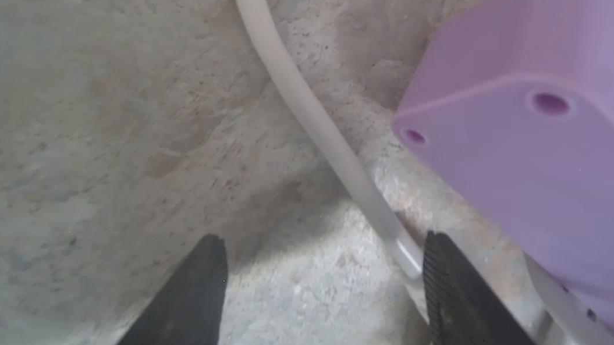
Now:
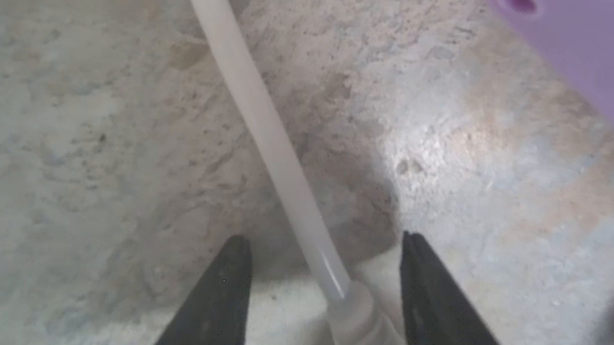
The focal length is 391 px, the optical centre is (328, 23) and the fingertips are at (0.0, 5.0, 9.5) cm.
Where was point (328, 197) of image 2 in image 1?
[276, 290]
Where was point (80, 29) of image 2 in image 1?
[66, 142]
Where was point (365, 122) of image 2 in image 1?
[312, 222]
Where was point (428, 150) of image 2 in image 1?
[363, 246]
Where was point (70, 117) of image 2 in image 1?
[44, 222]
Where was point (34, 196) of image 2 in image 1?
out of view
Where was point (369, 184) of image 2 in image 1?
[312, 277]
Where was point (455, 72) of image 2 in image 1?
[387, 179]
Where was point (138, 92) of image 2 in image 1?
[113, 198]
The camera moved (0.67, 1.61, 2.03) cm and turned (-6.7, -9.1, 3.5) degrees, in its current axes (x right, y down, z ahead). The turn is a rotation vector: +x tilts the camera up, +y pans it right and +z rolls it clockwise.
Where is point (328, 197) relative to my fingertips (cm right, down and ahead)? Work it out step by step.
In image 1: (276, 290)
Lens distortion: small, but non-square pixels can throw off triangulation
Estimated depth: about 9.2 cm
Right of the camera: about 0.0 cm
Down from the camera: about 3.8 cm
From the fingertips = (right, down, depth) - fingertips = (0.0, 3.8, 9.2) - (0.0, 5.0, 9.5) = (0.0, -1.2, -0.3) cm
Between the fingers? maybe
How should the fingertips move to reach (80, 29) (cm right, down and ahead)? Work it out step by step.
In image 1: (66, 142)
Lens distortion: small
With the camera's turn undone = (66, 142) rotated by (6.7, 9.1, -3.5) degrees = (159, 98)
Shift in x = 159 - 80 = 79 px
Pixels from centre = 159 - 328 = -169 px
Depth = (focal length * move right - pixels from centre * move ahead) / shift = (391 * 0.67 - (-169) * 2.03) / 79 = (261.97 - (-343.07)) / 79 = 605.04 / 79 = 7.7 cm
Right of the camera = (x - centre x) * depth / focal length = (80 - 328) * 7.7 / 391 = -4.9 cm
Down from the camera = (y - centre y) * depth / focal length = (29 - 23) * 7.7 / 391 = 0.1 cm
From the fingertips = (right, down, depth) - fingertips = (-4.9, 0.1, 7.7) - (0.0, 5.0, 9.5) = (-4.9, -4.9, -1.8) cm
Between the fingers? no
